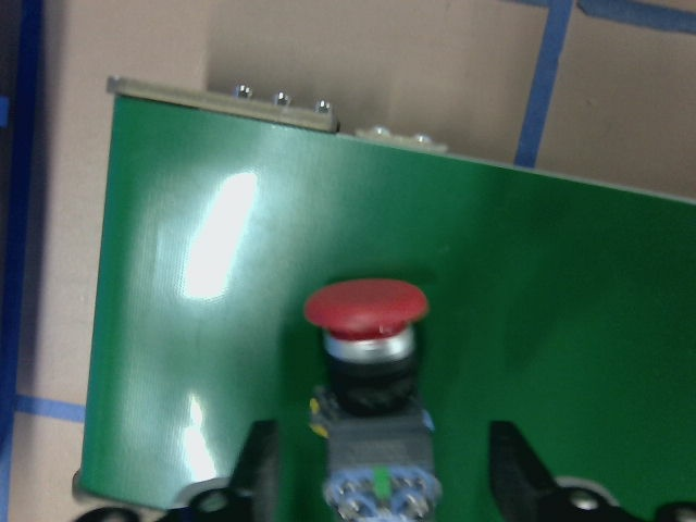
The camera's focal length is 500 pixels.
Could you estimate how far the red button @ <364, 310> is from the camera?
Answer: About 16.6 cm.
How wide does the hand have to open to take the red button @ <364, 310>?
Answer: Around 2.1 cm, I'd say.
